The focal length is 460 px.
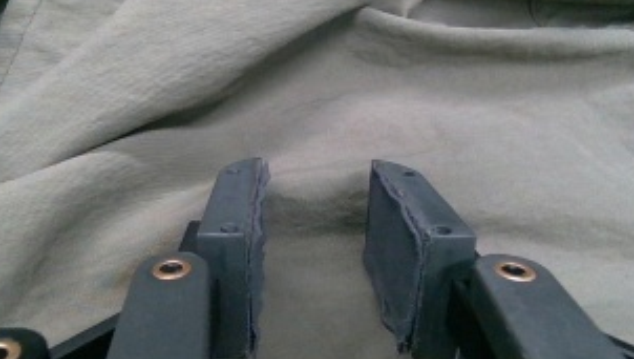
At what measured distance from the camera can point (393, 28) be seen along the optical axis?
17.7 cm

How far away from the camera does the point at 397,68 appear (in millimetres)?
180

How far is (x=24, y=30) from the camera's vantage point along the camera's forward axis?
0.146 m

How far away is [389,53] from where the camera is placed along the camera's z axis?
17.9 cm

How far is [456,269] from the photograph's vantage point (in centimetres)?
8.4
